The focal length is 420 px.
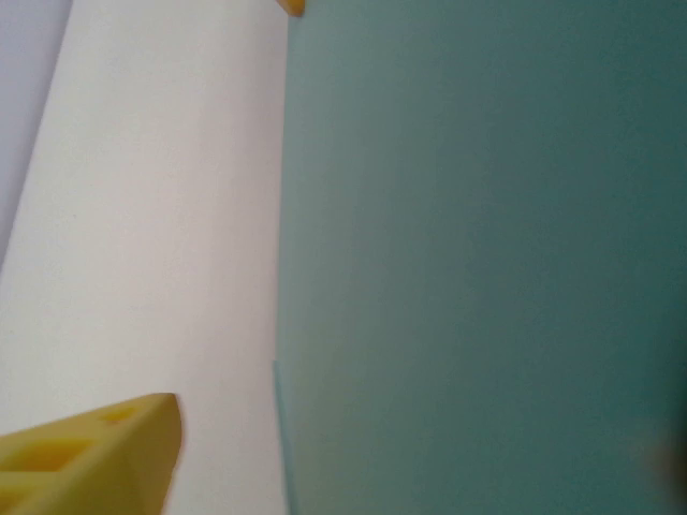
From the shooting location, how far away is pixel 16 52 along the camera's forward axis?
0.417m

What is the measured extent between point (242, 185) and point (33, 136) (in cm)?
30.6

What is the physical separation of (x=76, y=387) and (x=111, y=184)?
171 mm

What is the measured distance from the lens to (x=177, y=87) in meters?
0.345

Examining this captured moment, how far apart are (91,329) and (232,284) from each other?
14.8 cm

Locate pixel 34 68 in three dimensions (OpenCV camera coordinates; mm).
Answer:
(-317, -197, 433)

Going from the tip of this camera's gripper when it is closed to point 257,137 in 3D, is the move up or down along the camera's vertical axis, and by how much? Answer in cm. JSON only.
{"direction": "up", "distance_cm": 11.8}

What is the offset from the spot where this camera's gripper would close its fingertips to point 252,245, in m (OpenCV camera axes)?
(-0.059, -0.043, 0.184)

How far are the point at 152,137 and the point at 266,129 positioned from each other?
12.0 centimetres

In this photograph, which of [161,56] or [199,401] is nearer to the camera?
[199,401]

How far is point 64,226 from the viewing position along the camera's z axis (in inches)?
15.09

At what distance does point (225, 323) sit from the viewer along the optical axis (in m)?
0.276

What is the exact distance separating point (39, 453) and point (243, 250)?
212mm

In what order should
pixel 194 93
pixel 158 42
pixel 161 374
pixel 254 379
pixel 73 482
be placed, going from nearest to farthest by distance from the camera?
pixel 73 482 < pixel 254 379 < pixel 161 374 < pixel 194 93 < pixel 158 42

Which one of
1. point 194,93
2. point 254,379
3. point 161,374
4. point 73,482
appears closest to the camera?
point 73,482

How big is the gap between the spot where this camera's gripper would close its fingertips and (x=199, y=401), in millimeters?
212

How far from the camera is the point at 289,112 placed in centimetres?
28.2

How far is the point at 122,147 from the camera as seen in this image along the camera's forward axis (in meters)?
0.365

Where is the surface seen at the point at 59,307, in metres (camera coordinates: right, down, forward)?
(-0.245, 0.044, 0.365)

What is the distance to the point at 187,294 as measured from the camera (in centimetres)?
29.7

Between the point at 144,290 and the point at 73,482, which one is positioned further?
the point at 144,290

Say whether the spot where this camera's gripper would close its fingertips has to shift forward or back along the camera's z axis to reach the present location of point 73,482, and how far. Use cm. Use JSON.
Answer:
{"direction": "back", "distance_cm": 3.3}

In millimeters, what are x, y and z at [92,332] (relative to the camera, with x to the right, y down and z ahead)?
(-199, 60, 337)

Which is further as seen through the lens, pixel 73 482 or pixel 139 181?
pixel 139 181

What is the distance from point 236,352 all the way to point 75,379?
16.7 cm

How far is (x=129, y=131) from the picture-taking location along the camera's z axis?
14.36 inches

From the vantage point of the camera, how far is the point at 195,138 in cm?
32.3
